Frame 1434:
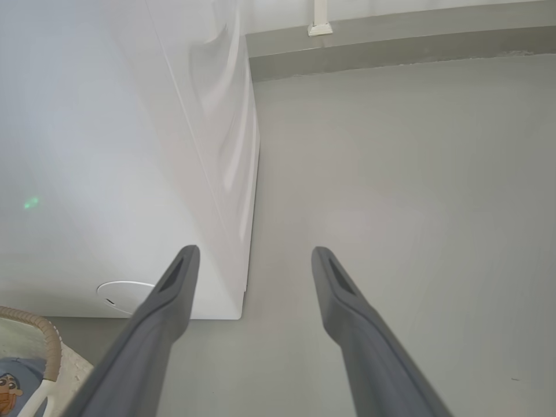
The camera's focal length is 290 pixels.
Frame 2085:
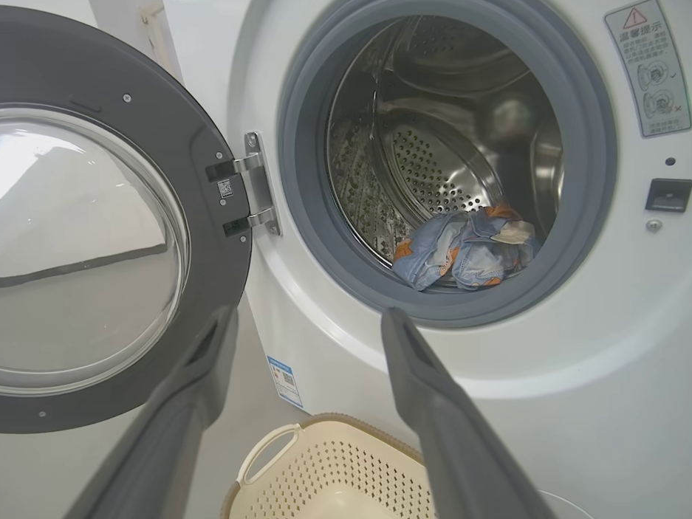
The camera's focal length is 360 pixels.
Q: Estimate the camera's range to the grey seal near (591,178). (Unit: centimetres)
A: 28.3
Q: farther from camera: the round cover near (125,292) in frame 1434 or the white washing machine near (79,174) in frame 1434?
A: round cover
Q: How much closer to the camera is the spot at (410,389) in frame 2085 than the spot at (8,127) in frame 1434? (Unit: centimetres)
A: 7.0
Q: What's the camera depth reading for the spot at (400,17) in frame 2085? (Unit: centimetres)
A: 31.4
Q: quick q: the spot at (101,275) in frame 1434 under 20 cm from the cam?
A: No
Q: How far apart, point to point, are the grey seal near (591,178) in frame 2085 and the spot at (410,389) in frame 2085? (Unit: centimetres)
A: 27.1
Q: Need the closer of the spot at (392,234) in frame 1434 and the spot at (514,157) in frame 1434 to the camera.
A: spot at (392,234) in frame 1434
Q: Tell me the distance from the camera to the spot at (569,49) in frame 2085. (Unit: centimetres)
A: 26.1
